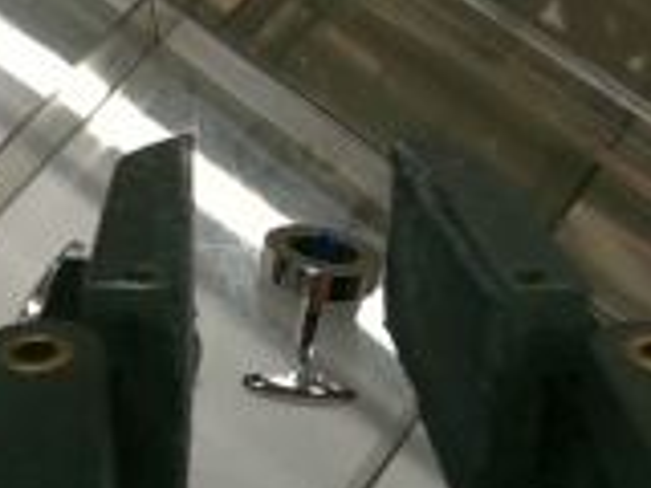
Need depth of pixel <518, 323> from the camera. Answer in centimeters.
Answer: 7 cm.
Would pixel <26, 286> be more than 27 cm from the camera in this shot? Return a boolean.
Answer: False
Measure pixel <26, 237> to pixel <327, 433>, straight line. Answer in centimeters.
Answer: 8 cm.
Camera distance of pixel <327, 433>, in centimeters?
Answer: 20 cm.
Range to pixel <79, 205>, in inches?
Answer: 8 in.
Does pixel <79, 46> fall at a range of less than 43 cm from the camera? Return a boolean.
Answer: True
